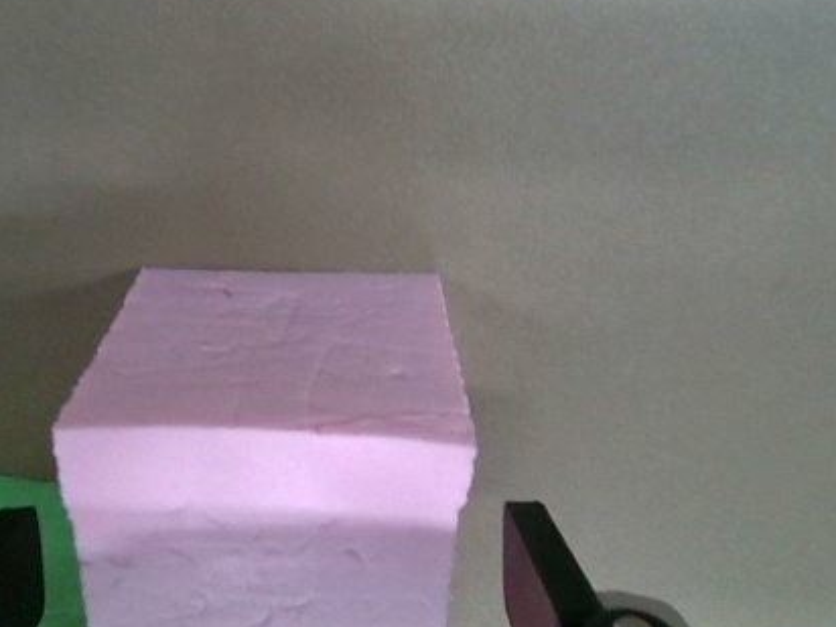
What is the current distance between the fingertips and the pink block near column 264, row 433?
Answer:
The gap is 6.0 cm.
